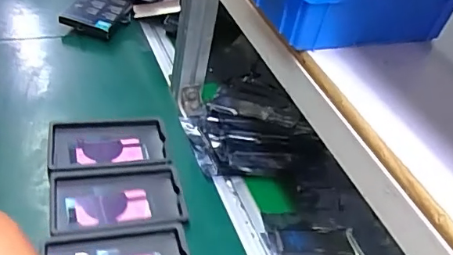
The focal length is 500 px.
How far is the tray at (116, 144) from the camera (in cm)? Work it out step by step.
Opposite edges: (47, 148), (165, 139)
Real size ~ 16.2 cm
Size in pixels = sqrt((165 - 47)**2 + (148 - 139)**2) = 118 px
Depth = focal length * real size / size in pixels = 500 * 16.2 / 118 = 68.6 cm
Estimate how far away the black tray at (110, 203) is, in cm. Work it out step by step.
Opposite edges: (50, 204), (182, 194)
Real size ~ 16.4 cm
Size in pixels = sqrt((182 - 50)**2 + (204 - 194)**2) = 132 px
Depth = focal length * real size / size in pixels = 500 * 16.4 / 132 = 62.1 cm
